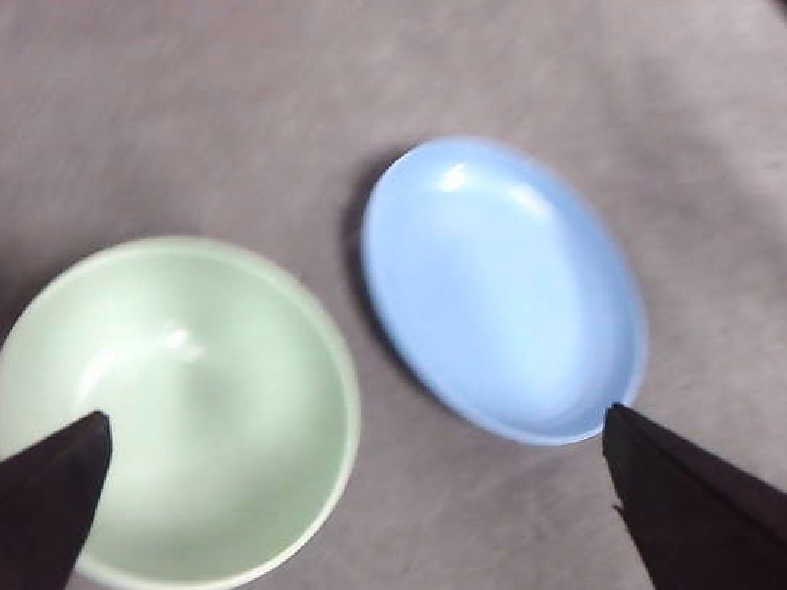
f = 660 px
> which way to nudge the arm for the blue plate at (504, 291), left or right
Right.
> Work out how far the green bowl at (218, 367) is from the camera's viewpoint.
32.5 cm.
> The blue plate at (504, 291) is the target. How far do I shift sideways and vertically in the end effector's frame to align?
9.0 cm to the right; 9.2 cm down.
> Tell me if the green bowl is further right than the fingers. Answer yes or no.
No.
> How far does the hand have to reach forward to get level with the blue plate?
28.6 cm.
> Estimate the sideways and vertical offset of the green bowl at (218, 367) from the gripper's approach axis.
7.0 cm to the left; 8.9 cm down.
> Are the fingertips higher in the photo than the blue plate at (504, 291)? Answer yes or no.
No.
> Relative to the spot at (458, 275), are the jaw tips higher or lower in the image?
Lower.
